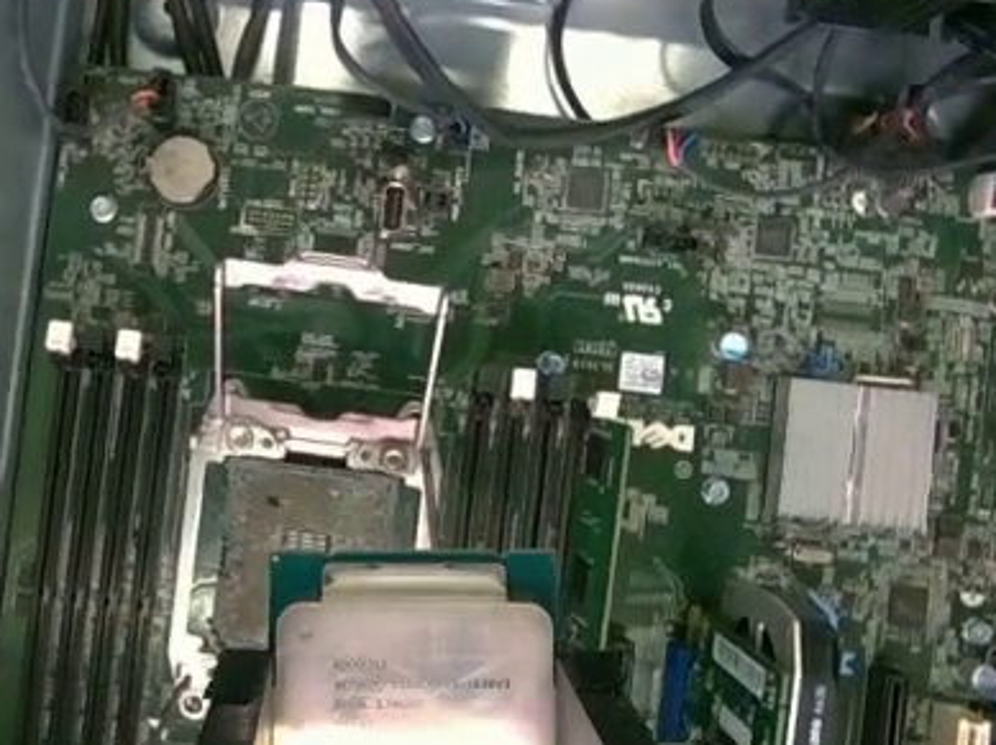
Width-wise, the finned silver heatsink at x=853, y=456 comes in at 5 cm.
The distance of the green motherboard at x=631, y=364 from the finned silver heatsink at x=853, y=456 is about 7 cm.
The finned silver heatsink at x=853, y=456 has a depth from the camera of 29 cm.
